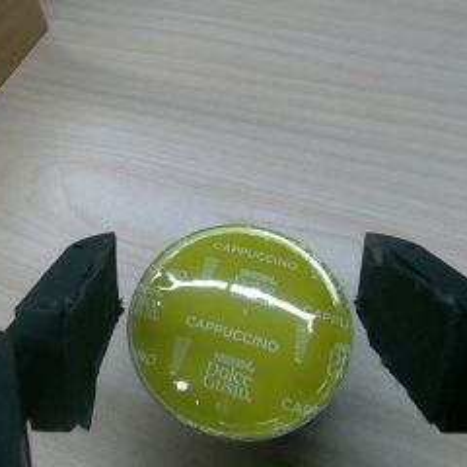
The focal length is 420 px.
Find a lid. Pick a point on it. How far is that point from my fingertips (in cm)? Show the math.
Where the fingertips would meet: at (235, 257), depth ≈ 11.2 cm
Lid: at (240, 316), depth ≈ 8.4 cm
Ahead = object depth - fingertip depth = 8.4 - 11.2 = -2.8 cm
Right of the fingertips ≈ -0.1 cm
Down from the fingertips ≈ 1.0 cm
Total distance = √(ahead² + right² + down²) = √((-2.8)² + (-0.1)² + 1.0²) = 3.0 cm
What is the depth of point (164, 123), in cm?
18.5
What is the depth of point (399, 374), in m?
0.080
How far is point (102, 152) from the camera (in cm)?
17.8
